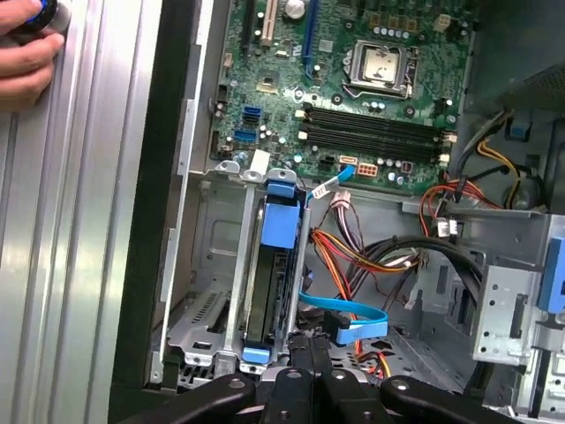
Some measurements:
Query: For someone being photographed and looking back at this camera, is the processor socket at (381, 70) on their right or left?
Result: left
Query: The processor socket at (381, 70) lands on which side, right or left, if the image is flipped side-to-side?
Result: left
